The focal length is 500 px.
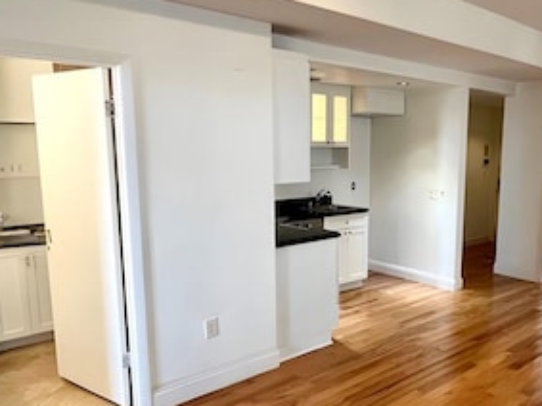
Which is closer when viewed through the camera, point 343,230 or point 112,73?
point 112,73

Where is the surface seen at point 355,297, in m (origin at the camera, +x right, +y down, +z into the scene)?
(0.96, 1.04, 5.35)

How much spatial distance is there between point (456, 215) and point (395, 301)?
47.2 inches

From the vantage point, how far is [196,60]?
312cm

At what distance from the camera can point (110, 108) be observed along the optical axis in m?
2.99

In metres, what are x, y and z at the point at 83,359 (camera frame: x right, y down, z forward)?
(-1.14, 1.01, 3.49)

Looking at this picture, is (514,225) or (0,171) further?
(514,225)

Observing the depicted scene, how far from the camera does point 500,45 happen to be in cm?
383

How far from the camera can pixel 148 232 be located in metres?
3.09

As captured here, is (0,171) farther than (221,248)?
Yes

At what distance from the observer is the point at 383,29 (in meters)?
3.25

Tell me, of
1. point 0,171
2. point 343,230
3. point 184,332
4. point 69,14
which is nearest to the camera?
point 69,14

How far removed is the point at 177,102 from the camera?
3092 millimetres

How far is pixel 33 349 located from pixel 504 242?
16.5 feet

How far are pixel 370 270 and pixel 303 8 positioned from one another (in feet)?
13.8

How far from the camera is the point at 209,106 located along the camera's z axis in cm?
320

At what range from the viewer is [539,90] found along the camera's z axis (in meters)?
5.34

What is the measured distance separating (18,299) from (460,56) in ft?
13.1

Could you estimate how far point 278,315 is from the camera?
3.81 meters

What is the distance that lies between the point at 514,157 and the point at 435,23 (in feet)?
9.77

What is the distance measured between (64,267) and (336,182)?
3.40 metres

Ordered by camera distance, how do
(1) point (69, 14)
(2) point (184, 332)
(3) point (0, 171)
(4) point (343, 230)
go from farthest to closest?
(4) point (343, 230), (3) point (0, 171), (2) point (184, 332), (1) point (69, 14)

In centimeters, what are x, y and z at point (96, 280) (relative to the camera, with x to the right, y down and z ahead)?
(-99, 47, 326)
